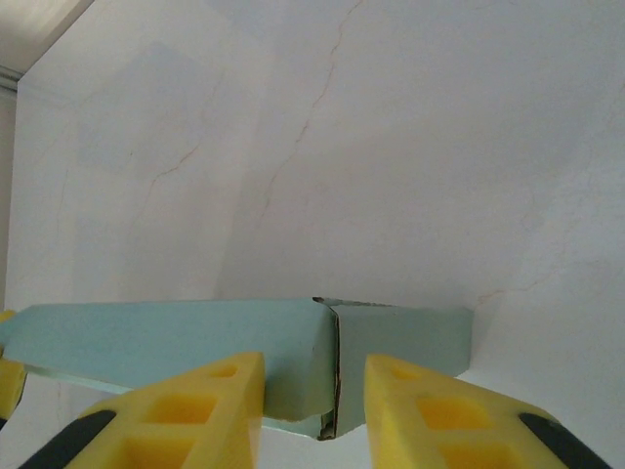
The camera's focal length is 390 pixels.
[request] Order the spot at pixel column 582, row 47 and the spot at pixel column 335, row 253 by distance to the camera: which is closest?
[reply] Of the spot at pixel column 582, row 47 and the spot at pixel column 335, row 253, the camera is closer to the spot at pixel column 582, row 47.
[request] For this image, determine the depth of the spot at pixel column 552, row 339.
[reply] The spot at pixel column 552, row 339 appears at a camera distance of 0.178 m.
[request] Checking: how far is the spot at pixel column 238, row 423 from my camera right now?
[reply] The spot at pixel column 238, row 423 lies at roughly 0.066 m from the camera.
[request] The spot at pixel column 552, row 339 is how far from the spot at pixel column 238, row 423?
[reply] The distance of the spot at pixel column 238, row 423 from the spot at pixel column 552, row 339 is about 0.169 m.
[request] What's the depth of the spot at pixel column 175, row 45 in this frame?
[reply] The depth of the spot at pixel column 175, row 45 is 0.389 m.
[request] the depth at the spot at pixel column 240, row 211?
[reply] The z-distance from the camera to the spot at pixel column 240, row 211 is 0.308 m.
[request] If you stretched a string from the spot at pixel column 175, row 45 straight to the spot at pixel column 240, row 211, how long would it be?
[reply] Taking depth into account, the spot at pixel column 175, row 45 and the spot at pixel column 240, row 211 are 0.210 m apart.
[request] What is the distance between the spot at pixel column 335, row 253 and the spot at pixel column 242, row 200, measured point to point?
[reply] The 3D distance between the spot at pixel column 335, row 253 and the spot at pixel column 242, row 200 comes to 0.098 m.
